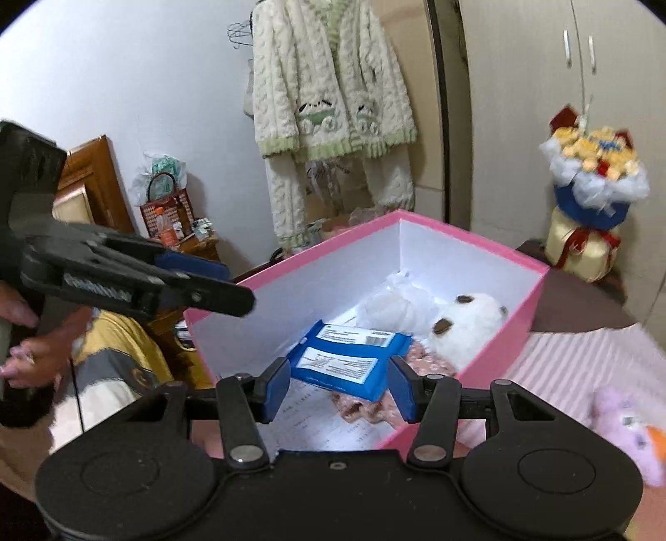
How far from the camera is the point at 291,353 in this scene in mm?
346

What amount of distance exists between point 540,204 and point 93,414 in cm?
138.1

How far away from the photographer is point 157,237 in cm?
111.4

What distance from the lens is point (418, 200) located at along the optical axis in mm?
1247

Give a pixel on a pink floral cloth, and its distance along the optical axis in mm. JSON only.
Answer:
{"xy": [358, 406], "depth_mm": 272}

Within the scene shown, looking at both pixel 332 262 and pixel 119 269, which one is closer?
pixel 119 269

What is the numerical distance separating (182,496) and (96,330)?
1098 millimetres

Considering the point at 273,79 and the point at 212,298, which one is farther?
the point at 273,79

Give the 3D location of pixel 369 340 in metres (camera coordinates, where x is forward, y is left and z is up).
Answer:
(0.311, -0.033, -0.046)

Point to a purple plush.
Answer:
(624, 429)

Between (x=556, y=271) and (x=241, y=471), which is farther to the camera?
(x=556, y=271)

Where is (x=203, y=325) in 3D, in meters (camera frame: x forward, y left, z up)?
(0.275, 0.127, -0.029)

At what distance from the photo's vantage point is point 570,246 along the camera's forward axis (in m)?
0.570

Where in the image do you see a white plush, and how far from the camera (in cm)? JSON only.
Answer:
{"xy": [466, 329], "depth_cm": 27.4}

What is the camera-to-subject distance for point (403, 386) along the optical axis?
0.360 feet

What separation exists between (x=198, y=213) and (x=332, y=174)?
695 mm

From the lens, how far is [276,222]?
105.4 cm

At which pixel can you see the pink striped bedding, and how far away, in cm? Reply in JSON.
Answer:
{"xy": [554, 366], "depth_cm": 28.1}

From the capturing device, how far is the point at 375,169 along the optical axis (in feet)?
3.809

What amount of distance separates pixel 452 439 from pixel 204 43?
163.1 centimetres

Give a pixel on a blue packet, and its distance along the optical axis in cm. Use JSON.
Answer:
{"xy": [348, 358], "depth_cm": 30.6}

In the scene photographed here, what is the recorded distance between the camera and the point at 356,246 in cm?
36.7
